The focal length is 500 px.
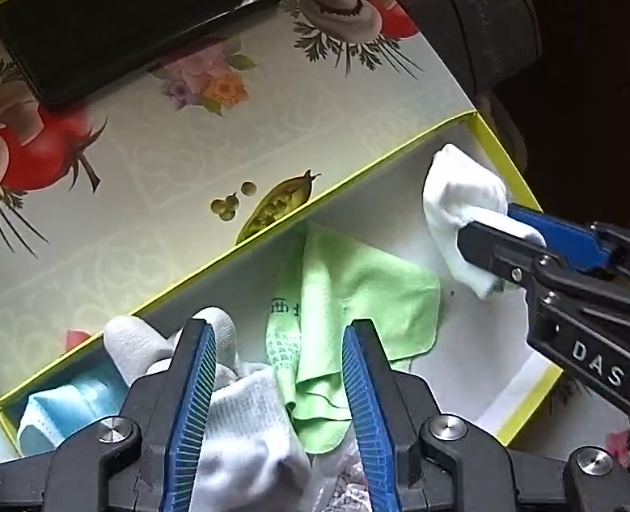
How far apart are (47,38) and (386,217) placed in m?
0.20

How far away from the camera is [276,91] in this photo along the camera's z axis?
0.867 feet

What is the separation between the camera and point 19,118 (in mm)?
205

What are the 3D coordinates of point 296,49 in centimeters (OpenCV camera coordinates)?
(-1.0, -12.2, 27.7)

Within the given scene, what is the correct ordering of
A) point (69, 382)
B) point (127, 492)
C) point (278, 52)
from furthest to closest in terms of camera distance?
point (278, 52) → point (69, 382) → point (127, 492)

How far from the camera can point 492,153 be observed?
10.91 inches

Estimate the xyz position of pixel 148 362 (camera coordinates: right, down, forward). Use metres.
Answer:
(-0.057, 0.038, 0.162)

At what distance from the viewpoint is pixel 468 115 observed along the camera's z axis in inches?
10.72

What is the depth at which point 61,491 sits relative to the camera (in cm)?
6.4

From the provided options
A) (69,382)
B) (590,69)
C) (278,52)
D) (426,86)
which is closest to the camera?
(69,382)

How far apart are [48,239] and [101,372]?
69mm

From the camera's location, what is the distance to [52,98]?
0.21m

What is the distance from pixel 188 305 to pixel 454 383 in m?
0.15

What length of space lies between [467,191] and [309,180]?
0.08m

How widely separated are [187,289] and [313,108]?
0.429ft

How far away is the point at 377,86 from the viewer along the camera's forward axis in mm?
293

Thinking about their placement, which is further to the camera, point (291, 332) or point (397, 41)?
point (397, 41)

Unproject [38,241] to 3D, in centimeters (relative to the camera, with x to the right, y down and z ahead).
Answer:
(-12.3, -0.4, 19.8)

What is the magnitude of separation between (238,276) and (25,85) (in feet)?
0.48

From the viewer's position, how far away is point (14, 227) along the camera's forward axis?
0.640ft

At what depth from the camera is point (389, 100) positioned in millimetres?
293

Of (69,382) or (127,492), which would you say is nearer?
(127,492)

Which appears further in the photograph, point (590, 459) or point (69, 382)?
point (69, 382)
